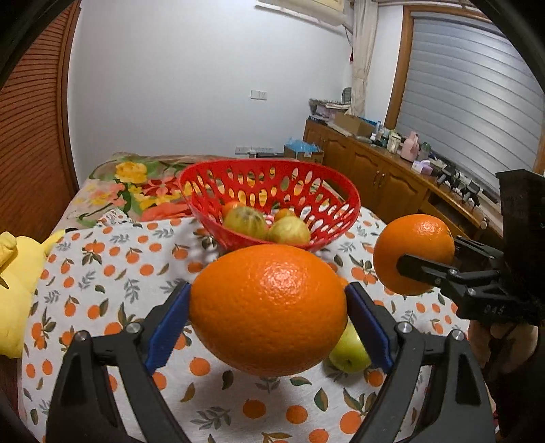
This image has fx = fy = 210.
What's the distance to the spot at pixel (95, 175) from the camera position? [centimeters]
roughly 83 centimeters
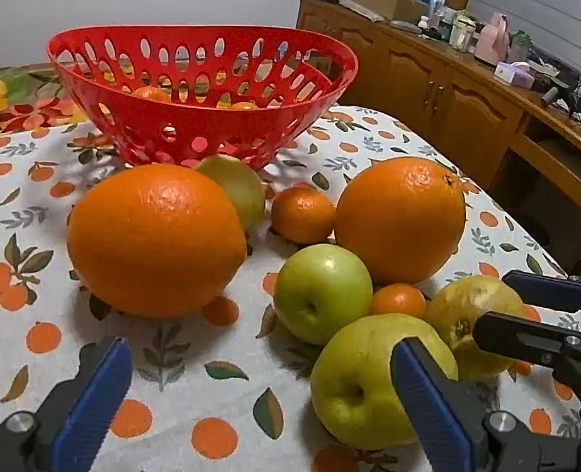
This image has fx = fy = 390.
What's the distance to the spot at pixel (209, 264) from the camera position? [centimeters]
roughly 17 centimeters
